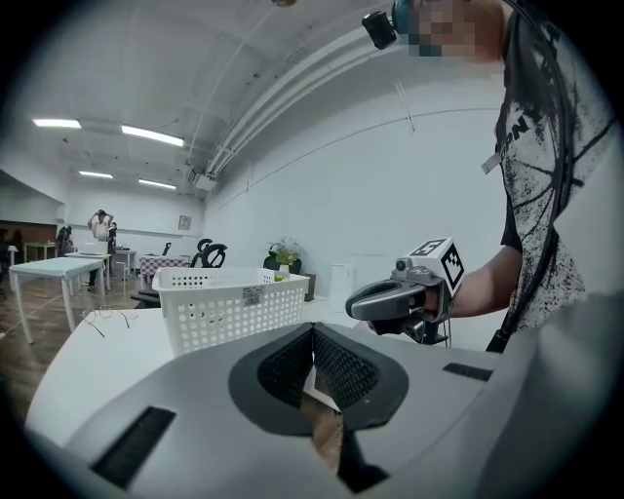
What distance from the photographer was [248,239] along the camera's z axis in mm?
2275

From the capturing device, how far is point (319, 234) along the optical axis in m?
1.34

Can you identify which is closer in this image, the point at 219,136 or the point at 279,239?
the point at 279,239

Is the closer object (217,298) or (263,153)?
(217,298)

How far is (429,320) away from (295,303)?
29.4 centimetres

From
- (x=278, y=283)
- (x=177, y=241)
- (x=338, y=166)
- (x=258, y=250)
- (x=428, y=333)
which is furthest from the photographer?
(x=177, y=241)

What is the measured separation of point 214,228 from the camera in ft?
12.57

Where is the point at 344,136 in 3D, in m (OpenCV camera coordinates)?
(0.315, -1.101, 1.180)

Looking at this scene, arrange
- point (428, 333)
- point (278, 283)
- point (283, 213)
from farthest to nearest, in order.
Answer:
1. point (283, 213)
2. point (278, 283)
3. point (428, 333)

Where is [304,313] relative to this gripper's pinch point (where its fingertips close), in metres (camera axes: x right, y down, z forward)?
(-0.042, 0.246, 0.574)

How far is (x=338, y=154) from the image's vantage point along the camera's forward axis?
1224 millimetres

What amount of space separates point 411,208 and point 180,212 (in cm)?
684.3

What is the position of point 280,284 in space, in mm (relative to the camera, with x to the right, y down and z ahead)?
(-70, 72, 322)

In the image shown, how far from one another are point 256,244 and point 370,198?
5.394 ft

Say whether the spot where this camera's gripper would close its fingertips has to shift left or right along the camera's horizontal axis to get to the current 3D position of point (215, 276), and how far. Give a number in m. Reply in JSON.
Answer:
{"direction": "left", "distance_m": 0.319}

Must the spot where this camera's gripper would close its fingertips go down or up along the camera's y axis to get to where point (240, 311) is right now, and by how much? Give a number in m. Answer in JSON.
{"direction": "down", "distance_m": 0.058}

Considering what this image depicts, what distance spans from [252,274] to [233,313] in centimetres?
31.4

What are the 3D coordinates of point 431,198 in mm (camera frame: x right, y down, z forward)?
(771, -346, 765)

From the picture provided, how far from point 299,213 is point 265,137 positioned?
188.9cm

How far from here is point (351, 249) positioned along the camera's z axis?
1.13 metres

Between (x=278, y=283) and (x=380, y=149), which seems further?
(x=380, y=149)

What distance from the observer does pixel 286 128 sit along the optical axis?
179.6 cm

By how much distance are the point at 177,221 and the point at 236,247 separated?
4.25 metres

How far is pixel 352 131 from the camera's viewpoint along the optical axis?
1125mm

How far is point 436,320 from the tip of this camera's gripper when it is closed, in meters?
0.17

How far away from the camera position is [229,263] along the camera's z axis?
9.249 feet

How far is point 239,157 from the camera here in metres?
2.93
